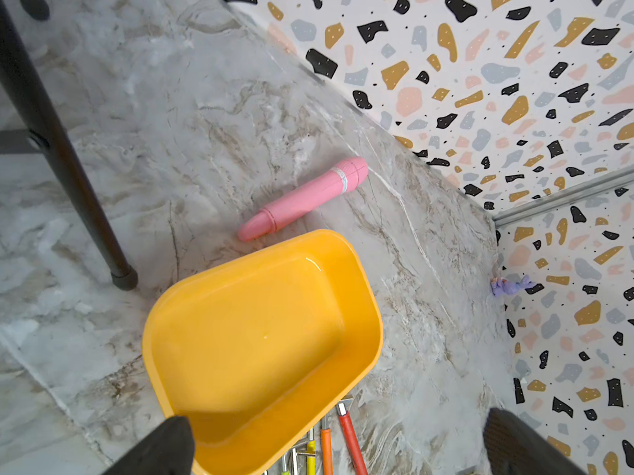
Operator: the depth at the surface at [1, 109]? I need it in centimetres. Answer in JSON.
Robot: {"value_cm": 27.9}
Operator: If you stretched a string from the surface at [172, 199] straight to the surface at [1, 109], how long would it be? I need it in centimetres. Answer in JSON.
Robot: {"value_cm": 13.8}
Operator: Depth reading at the surface at [416, 239]? I need it in centimetres. Answer in JSON.
Robot: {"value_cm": 57.6}
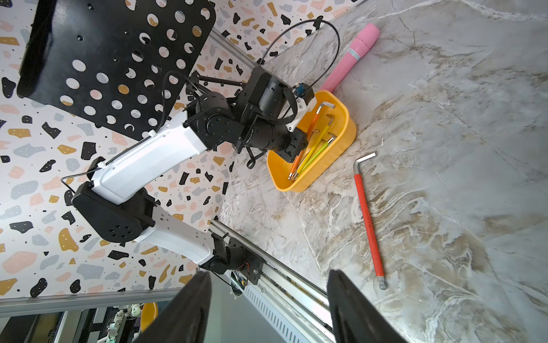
Operator: the depth at the surface at [389, 189]? I need it in centimetres. Answer in JSON.
Robot: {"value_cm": 35.7}
Operator: If you stretched a string from the surface at [169, 234] straight to the surface at [389, 189], how long would it be? I need it in centimetres. Answer in JSON.
Robot: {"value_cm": 45.5}
Operator: Depth reading at the surface at [468, 234]? I need it in centimetres. Answer in JSON.
Robot: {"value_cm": 26.6}
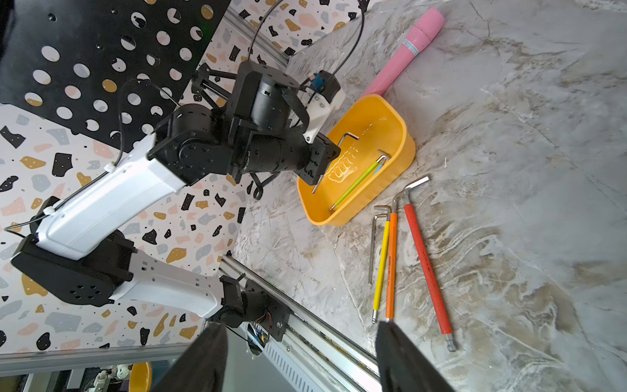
Operator: the depth at the surface at [290, 357]? I need it in centimetres. Answer in JSON.
Robot: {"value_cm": 52.0}
Operator: If you stretched a string from the surface at [479, 27] straight to the surface at [290, 357], how long would it be? I need it in centimetres. Answer in JSON.
Robot: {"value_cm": 67.0}
Operator: Depth reading at the surface at [575, 342]? I need it in centimetres. Answer in JSON.
Robot: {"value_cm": 26.2}
